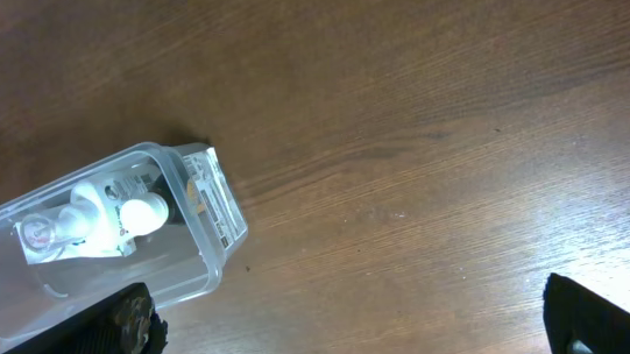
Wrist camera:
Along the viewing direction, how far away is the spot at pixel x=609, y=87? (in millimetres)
Around 306 mm.

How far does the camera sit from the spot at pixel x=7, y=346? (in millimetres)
431 mm, roughly.

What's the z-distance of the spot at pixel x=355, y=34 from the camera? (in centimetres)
Depth: 34.1 cm.

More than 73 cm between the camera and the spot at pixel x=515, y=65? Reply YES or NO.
NO

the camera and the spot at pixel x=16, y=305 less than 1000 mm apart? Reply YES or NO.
YES

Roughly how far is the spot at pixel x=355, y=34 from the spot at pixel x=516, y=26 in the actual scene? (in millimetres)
Roughly 139 mm.

